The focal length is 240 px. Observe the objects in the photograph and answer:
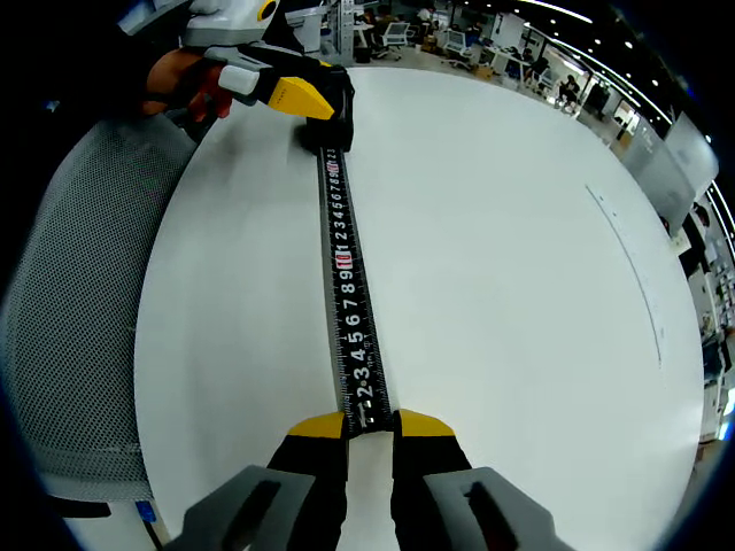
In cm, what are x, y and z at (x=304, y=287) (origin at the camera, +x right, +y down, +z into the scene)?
(-4.3, -0.3, 15.7)

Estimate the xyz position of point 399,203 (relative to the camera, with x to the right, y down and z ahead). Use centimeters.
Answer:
(2.4, -7.2, 18.8)

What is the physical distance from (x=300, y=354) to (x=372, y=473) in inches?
3.37

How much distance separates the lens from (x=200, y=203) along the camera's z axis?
18.7cm

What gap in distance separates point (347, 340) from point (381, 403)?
0.037 m

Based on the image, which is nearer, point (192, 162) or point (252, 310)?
point (252, 310)

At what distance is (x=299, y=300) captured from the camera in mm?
154

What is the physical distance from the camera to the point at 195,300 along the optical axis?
0.150m

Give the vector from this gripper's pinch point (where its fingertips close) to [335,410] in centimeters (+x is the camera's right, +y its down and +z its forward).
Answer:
(-2.4, 0.7, 0.3)

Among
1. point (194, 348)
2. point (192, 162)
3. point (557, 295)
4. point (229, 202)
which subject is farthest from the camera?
point (192, 162)

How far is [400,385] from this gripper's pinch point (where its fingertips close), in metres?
0.019

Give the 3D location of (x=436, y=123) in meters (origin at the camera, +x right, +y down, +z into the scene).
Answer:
(0.086, -0.216, 0.249)

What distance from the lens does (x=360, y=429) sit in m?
0.103

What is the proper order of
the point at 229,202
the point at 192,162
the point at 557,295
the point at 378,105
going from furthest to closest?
the point at 378,105, the point at 192,162, the point at 229,202, the point at 557,295

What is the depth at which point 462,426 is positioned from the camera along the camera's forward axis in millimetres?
127

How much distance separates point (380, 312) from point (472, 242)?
94 millimetres

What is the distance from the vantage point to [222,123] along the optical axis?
10.08 inches

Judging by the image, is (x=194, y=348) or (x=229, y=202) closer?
(x=194, y=348)

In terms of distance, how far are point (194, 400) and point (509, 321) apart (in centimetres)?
22.8

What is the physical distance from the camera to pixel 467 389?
136 millimetres

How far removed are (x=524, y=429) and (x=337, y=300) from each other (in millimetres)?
155

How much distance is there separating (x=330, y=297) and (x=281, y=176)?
139 millimetres

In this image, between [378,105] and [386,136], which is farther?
[378,105]

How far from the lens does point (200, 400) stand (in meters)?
0.124

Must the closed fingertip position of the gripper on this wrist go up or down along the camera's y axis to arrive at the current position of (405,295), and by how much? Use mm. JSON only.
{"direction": "up", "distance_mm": 59}

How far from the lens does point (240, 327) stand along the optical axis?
0.145 m

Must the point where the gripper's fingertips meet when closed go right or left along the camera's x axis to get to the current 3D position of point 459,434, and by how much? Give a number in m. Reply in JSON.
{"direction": "right", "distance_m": 0.052}
